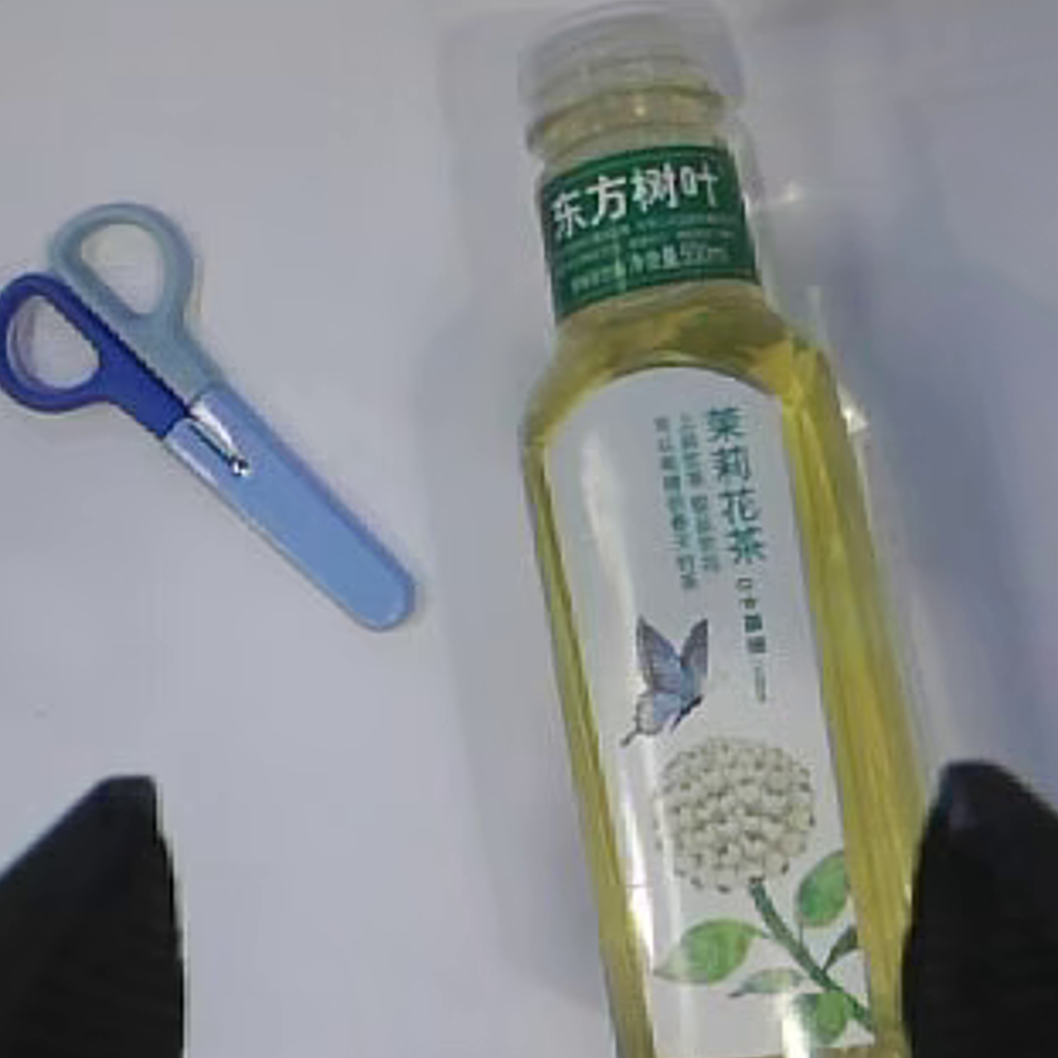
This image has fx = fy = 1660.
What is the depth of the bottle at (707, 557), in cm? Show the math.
True size ≈ 6.0 cm
Edges: (541, 584), (870, 532)
Size in the image = √((870 − 541)² + (584 − 532)²) = 333 px
Distance from the camera = focal length × true size ÷ size in the image = 1660 × 6.0 ÷ 333 = 29.9 cm
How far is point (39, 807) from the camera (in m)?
0.38
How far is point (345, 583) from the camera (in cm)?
36.5
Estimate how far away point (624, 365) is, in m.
0.30
